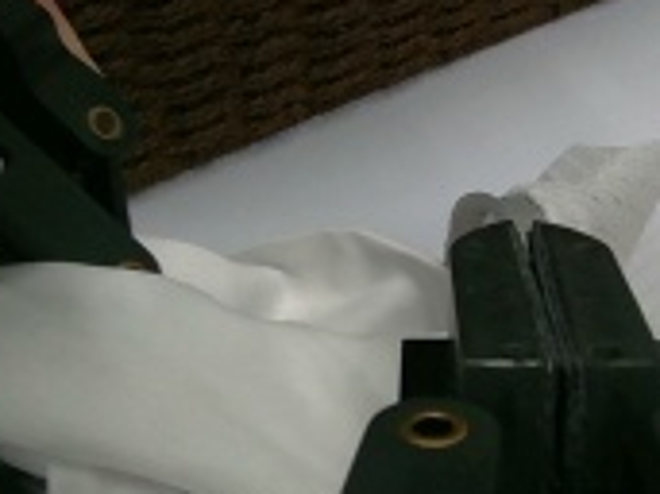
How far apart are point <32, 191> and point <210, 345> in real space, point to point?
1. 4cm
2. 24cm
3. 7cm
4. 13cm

1

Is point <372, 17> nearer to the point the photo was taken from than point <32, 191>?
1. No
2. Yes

1

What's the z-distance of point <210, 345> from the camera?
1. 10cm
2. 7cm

1

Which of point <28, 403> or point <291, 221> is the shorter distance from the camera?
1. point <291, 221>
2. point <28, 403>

2

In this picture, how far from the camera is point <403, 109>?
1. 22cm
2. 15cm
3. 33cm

3

